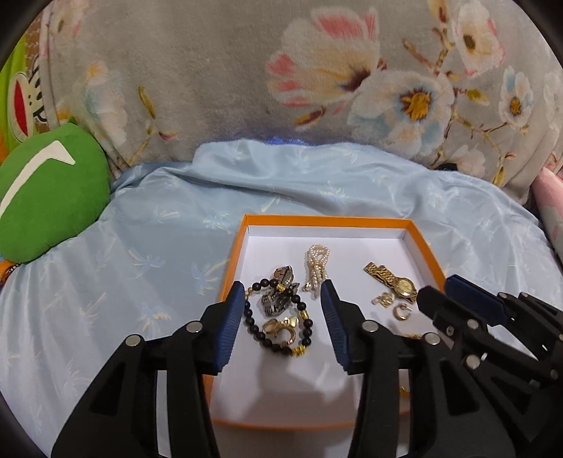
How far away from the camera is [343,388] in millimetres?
125

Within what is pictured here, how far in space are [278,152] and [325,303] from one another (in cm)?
26.9

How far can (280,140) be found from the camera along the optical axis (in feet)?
1.14

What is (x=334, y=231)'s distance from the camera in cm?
24.9

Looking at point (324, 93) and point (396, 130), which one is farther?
point (396, 130)

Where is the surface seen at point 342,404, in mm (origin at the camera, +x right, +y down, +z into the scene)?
(44, 127, 114)

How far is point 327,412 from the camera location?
110 mm

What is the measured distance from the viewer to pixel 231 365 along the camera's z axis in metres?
0.14

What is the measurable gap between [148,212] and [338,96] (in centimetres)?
34.9

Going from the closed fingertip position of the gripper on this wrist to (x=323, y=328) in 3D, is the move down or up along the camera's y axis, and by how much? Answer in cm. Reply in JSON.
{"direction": "down", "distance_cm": 5.0}

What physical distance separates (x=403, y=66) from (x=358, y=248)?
0.999 feet

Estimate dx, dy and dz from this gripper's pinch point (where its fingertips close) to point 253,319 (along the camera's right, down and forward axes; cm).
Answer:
(-2.3, 4.1, 3.9)

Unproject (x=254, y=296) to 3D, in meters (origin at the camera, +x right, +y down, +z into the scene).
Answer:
(-0.025, 0.062, 0.192)

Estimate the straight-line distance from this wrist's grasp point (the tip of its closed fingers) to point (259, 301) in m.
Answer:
0.07

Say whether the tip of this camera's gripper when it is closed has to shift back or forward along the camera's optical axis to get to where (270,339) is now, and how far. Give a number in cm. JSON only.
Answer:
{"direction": "forward", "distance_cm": 2.5}

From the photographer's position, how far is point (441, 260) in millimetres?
216

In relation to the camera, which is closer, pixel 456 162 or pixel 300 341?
pixel 300 341

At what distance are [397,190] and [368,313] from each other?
0.670ft

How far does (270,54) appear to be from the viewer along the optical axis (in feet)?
0.80

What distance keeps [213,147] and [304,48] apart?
21.1 cm

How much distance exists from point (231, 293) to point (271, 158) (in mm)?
255

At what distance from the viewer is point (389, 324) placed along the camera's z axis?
16.5 cm

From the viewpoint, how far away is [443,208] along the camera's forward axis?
26.7 cm

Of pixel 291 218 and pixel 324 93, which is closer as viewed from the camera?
pixel 291 218

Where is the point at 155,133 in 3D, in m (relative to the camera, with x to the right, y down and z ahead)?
(-0.238, -0.180, 0.329)

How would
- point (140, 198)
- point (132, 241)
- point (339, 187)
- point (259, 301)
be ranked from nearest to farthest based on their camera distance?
point (259, 301), point (132, 241), point (339, 187), point (140, 198)

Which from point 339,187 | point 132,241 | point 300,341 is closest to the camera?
point 300,341
